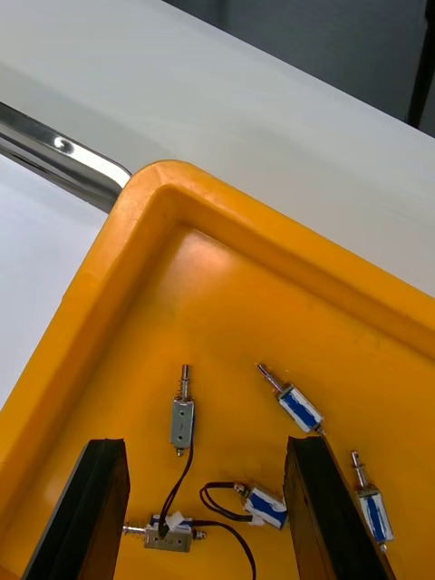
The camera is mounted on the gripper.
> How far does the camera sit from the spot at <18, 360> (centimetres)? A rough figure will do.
It's about 25 cm away.
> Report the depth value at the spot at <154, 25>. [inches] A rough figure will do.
The spot at <154, 25> sits about 10 in away.
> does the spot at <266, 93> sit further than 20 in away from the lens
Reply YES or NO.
NO
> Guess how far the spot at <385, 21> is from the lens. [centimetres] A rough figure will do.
The camera is 93 cm from the spot at <385, 21>.
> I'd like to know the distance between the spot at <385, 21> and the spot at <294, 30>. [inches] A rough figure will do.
Approximately 9 in.
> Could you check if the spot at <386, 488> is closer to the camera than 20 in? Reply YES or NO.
YES
